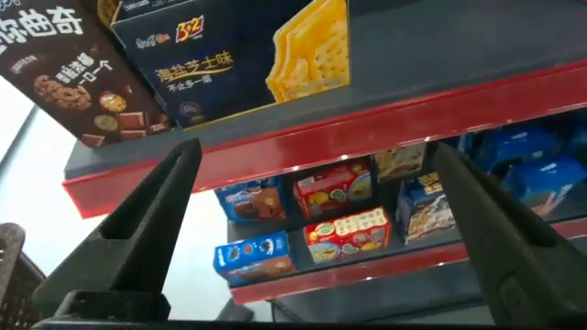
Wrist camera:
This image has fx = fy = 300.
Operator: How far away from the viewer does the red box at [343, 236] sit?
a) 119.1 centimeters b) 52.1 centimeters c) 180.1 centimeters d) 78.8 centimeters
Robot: b
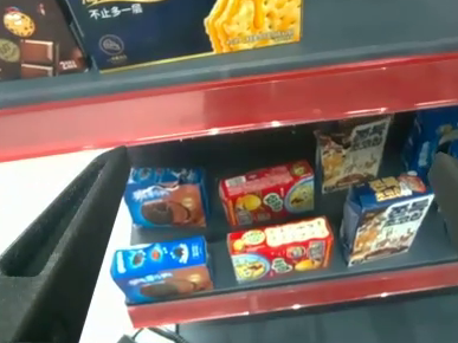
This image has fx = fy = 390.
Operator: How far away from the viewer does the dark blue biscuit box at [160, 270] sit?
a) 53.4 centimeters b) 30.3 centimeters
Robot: a
